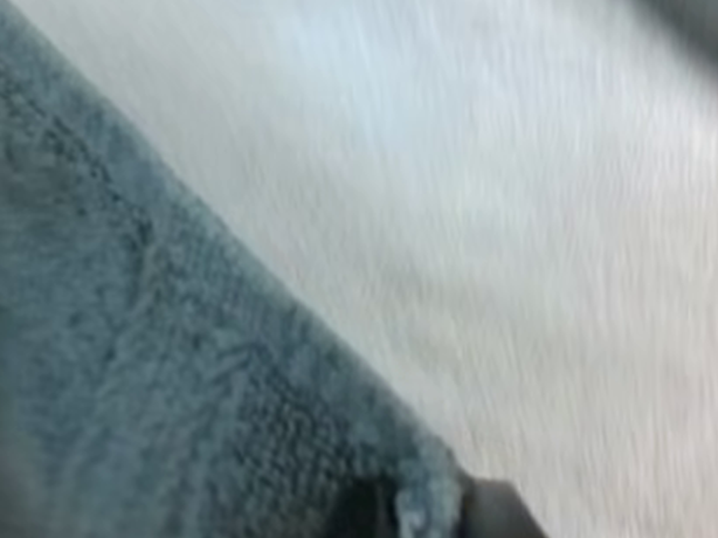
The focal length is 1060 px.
true distance the spot at pixel column 545, row 479 to the spot at pixel column 472, row 109: 4.5 inches
distance camera to the spot at pixel column 124, row 95: 12.7 inches
the spot at pixel column 84, row 18 → the spot at pixel column 547, row 381 length: 6.9 inches
the spot at pixel column 378, row 245 to the spot at pixel column 124, row 95 dist: 3.5 inches
